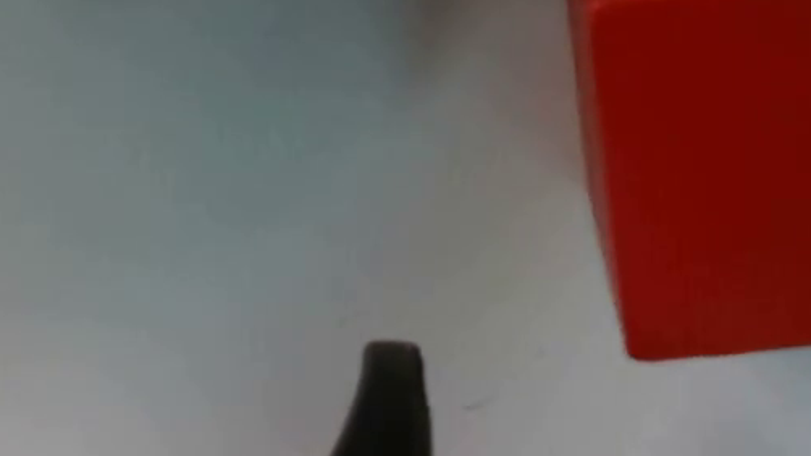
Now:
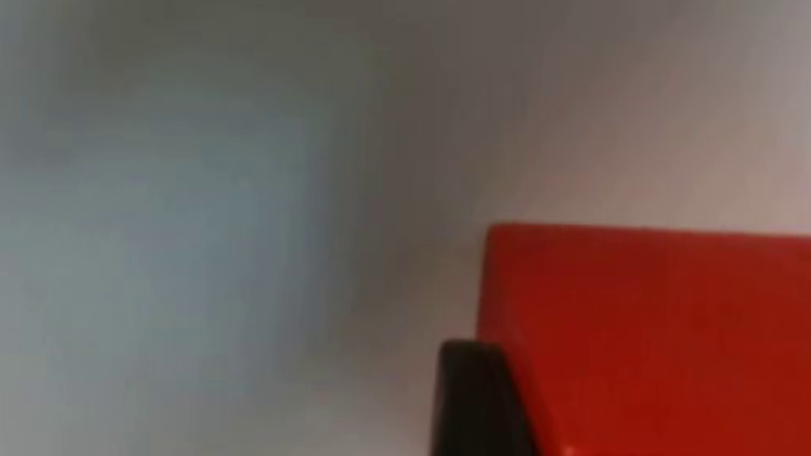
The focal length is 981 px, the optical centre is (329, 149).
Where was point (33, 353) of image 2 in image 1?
[144, 117]
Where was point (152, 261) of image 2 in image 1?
[226, 34]
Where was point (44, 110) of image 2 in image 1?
out of view
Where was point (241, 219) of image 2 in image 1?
out of view
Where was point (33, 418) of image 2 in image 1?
[149, 170]
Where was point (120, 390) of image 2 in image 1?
[212, 144]
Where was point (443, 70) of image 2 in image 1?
out of view
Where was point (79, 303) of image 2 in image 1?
[175, 73]
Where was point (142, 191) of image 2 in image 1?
out of view
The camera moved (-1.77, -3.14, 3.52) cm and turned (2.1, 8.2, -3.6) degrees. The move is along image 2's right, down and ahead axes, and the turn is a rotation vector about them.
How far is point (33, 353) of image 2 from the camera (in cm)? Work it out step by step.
Same point in image 1: (144, 117)
Lens distortion: small
With the camera's turn undone = (144, 117) rotated by (-2.1, -8.2, 3.6) degrees = (-5, 136)
Parallax in y = 136 − 353 = -217 px
Pixels from centre = 136 − 149 = -13 px
Depth = (focal length × move down − pixels from centre × move ahead) / parallax = (981 × (-3.14) − (-13) × 3.52) / (-217) = (-3080.34 − (-45.76)) / (-217) = -3034.58 / (-217) = 14.0 cm
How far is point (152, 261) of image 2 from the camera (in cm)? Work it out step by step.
Same point in image 1: (226, 34)
Lens distortion: small
With the camera's turn undone = (226, 34) rotated by (-2.1, -8.2, 3.6) degrees = (88, 57)
Parallax in y = 57 − 261 = -204 px
Pixels from centre = 57 − 149 = -92 px
Depth = (focal length × move down − pixels from centre × move ahead) / parallax = (981 × (-3.14) − (-92) × 3.52) / (-204) = (-3080.34 − (-323.84)) / (-204) = -2756.5 / (-204) = 13.5 cm
